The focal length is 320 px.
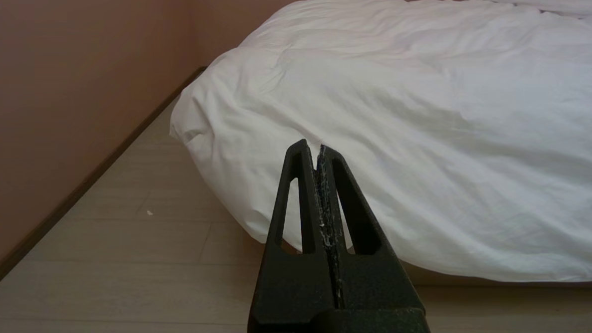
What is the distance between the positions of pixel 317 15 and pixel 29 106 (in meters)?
1.03

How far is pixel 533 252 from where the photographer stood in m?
0.58

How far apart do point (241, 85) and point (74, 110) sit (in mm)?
936

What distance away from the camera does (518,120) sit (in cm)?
56.4

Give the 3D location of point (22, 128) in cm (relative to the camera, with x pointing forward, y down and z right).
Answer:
(97.8, -11.6, -83.7)

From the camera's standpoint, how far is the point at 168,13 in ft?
6.69

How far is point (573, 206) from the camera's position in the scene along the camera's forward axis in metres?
0.57

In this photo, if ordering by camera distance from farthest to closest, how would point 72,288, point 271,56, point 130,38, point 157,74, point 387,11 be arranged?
point 157,74, point 130,38, point 387,11, point 72,288, point 271,56

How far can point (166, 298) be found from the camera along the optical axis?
85.5 cm

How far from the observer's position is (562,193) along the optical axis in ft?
1.89

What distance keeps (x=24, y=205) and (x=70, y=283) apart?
305 mm

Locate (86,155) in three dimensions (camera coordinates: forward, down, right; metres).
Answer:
(1.279, -0.043, -0.833)

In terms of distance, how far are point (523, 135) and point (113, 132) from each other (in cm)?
151.2

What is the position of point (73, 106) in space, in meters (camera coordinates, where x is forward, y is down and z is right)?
(1.198, -0.226, -0.829)

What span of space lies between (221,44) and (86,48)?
1555 millimetres

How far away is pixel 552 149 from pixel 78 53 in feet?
4.87

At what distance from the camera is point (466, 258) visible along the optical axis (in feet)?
1.85

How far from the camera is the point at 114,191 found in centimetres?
127.1

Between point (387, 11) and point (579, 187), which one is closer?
point (579, 187)

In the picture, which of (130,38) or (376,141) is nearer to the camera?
(376,141)

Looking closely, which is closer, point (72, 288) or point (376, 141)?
point (376, 141)

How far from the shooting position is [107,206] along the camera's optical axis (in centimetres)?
118.8

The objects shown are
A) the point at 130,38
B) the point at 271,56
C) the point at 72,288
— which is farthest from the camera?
the point at 130,38
